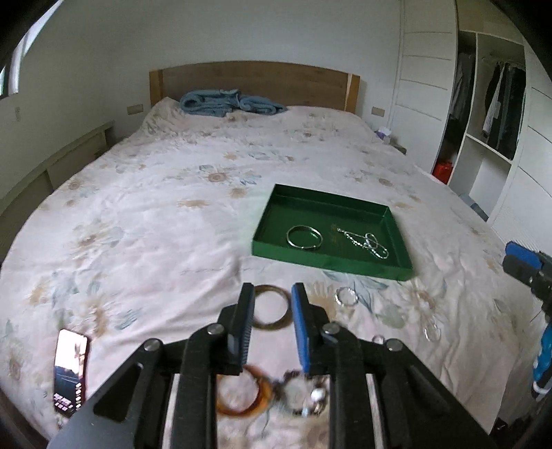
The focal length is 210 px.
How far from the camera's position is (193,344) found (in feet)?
0.214

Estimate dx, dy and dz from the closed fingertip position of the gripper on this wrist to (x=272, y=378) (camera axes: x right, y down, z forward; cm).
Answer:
(-0.1, 14.5, 8.7)

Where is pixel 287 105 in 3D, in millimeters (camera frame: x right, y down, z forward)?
(118, -1082, 1576)

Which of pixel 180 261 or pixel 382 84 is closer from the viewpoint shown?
pixel 180 261

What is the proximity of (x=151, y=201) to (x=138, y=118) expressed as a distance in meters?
1.666

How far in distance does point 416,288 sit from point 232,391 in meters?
0.356

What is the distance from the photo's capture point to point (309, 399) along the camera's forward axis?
196 millimetres

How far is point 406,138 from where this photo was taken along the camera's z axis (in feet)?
5.414

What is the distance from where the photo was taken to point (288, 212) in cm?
48.4

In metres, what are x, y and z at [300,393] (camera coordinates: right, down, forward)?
(0.033, 0.196, 0.203)

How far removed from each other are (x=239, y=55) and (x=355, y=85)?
3.491ft

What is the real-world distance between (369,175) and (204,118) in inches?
43.46

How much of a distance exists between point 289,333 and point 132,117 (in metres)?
2.152

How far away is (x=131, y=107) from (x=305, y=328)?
7.211 ft

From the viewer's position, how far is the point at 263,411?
0.606 ft

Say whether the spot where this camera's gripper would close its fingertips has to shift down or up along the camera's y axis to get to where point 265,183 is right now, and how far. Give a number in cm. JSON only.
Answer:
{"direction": "up", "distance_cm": 17.2}

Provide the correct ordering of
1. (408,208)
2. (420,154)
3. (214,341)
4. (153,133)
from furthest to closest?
(420,154) > (153,133) > (408,208) > (214,341)

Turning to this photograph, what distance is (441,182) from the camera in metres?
0.794

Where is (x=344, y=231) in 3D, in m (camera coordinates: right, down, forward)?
(0.153, -0.003, 0.440)

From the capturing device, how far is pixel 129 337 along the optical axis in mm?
224

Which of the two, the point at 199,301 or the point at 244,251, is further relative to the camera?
the point at 244,251

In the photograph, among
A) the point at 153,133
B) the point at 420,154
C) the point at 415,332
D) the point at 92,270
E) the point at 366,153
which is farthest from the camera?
the point at 420,154

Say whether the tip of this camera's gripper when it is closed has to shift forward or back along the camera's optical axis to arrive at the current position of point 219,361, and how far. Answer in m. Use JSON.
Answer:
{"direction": "back", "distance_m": 0.065}

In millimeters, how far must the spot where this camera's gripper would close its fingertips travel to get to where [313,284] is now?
214

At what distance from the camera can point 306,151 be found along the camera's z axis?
846mm

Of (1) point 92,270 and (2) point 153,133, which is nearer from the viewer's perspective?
(1) point 92,270

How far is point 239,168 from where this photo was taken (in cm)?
65.2
